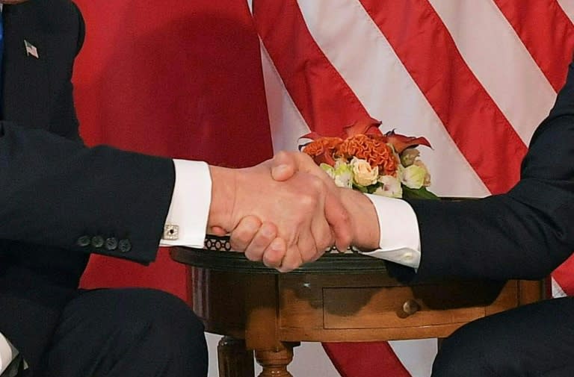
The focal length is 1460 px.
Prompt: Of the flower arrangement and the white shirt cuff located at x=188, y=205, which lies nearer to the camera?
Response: The white shirt cuff

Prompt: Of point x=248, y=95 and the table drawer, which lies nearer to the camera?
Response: The table drawer

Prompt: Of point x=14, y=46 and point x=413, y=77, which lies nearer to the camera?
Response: Point x=14, y=46

